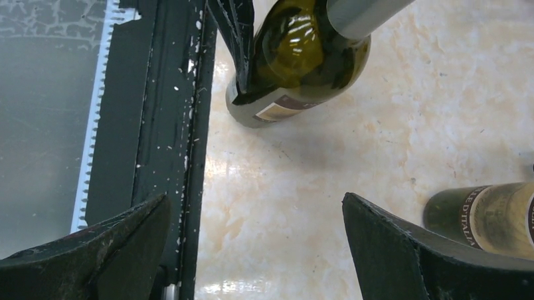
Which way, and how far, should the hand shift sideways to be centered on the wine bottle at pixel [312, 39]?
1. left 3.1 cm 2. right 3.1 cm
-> 2.
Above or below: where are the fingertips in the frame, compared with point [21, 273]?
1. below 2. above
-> 2.
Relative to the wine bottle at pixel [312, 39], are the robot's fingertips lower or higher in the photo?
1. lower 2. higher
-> 1.
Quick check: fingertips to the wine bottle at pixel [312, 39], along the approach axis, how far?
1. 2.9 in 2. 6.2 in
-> 1.
